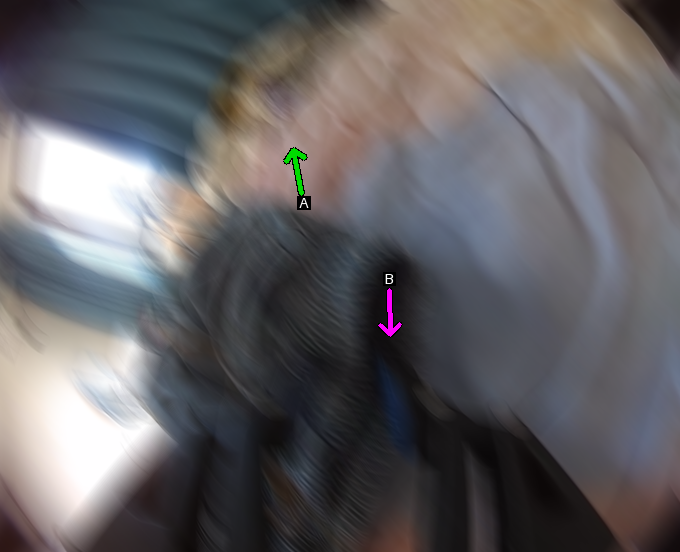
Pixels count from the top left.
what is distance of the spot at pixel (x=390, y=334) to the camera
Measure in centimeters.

About 12.5 centimetres

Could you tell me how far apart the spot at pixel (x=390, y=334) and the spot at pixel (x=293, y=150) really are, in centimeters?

About 25.7 centimetres

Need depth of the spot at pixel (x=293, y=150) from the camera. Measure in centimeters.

About 28.1 centimetres

